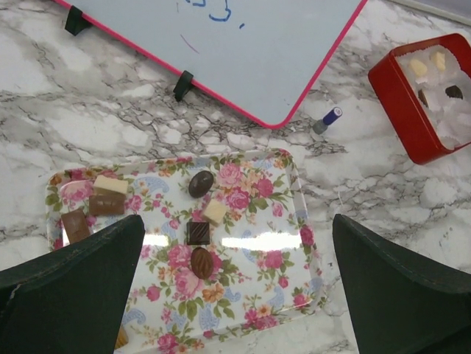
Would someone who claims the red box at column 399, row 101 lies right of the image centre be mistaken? no
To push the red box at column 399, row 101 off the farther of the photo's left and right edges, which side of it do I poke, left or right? right
